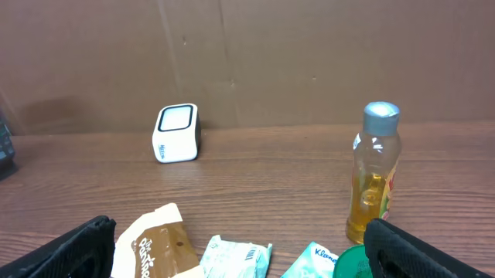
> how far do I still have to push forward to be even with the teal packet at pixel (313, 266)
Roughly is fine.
0.10m
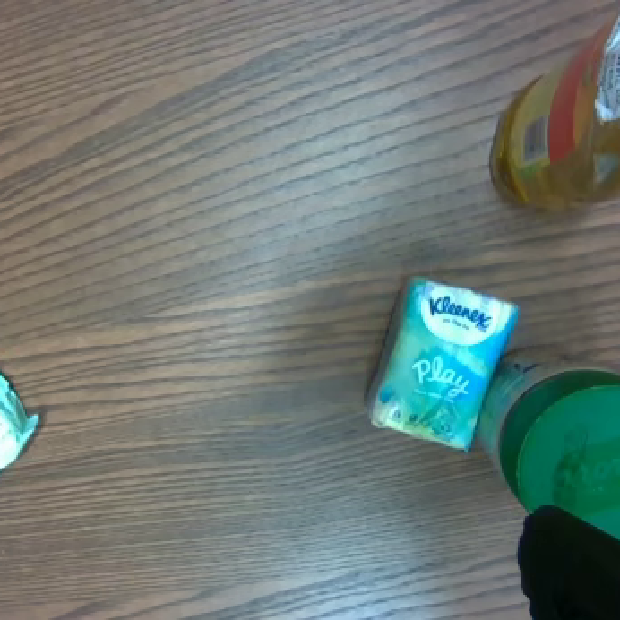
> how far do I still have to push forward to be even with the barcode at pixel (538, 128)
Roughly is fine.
0.16m
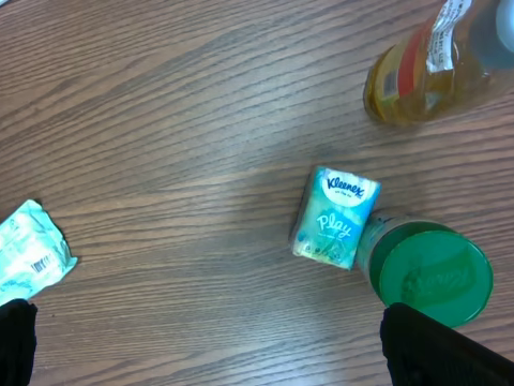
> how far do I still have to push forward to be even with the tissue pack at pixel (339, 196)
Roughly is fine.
0.17m
